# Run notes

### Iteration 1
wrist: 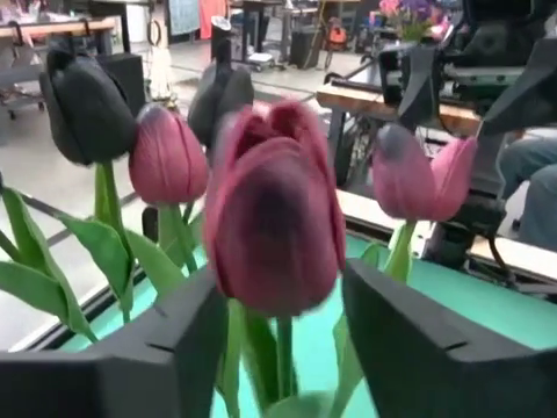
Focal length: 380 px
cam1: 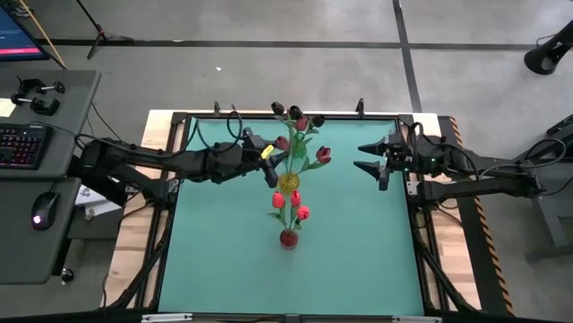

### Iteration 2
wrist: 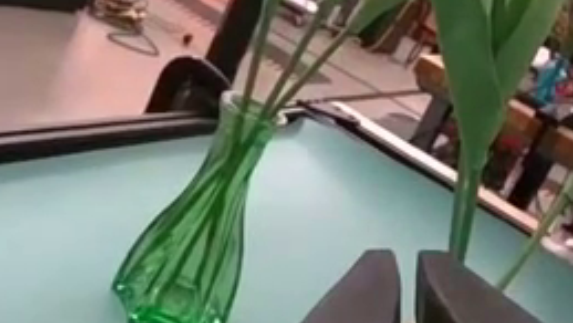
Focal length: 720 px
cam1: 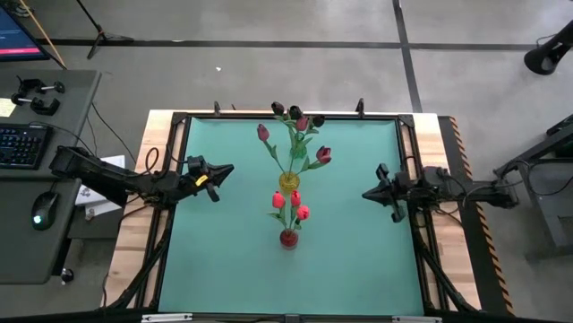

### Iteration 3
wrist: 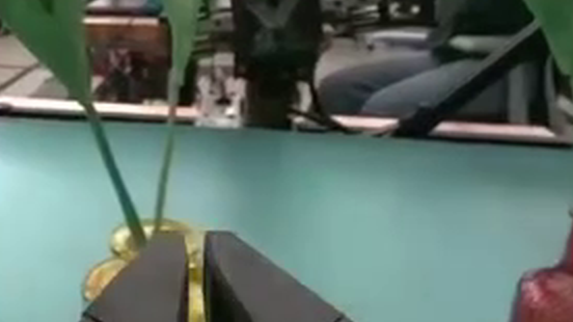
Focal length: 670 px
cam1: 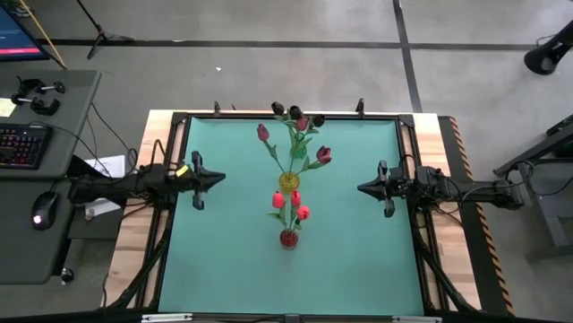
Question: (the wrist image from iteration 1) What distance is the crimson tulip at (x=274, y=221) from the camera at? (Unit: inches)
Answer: 3.4 inches

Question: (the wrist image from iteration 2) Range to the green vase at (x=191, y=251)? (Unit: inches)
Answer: 14.9 inches

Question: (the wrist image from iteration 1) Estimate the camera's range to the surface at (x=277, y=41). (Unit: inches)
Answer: 219.1 inches

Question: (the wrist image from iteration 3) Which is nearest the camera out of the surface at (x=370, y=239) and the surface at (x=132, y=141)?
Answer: the surface at (x=370, y=239)

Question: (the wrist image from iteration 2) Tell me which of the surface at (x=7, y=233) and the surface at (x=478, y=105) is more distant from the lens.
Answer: the surface at (x=7, y=233)

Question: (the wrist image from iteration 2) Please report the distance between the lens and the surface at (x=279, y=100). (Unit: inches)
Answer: 13.9 inches

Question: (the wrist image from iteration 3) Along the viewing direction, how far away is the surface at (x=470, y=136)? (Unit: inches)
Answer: 32.9 inches

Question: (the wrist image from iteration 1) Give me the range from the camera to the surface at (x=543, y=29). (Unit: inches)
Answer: 10.5 inches

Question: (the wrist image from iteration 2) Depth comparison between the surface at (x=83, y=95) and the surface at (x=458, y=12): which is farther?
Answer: the surface at (x=83, y=95)

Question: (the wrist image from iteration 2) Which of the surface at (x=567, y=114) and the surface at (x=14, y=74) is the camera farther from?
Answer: the surface at (x=14, y=74)

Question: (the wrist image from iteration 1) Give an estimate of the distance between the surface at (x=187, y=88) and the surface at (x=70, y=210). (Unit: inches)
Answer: 107.8 inches

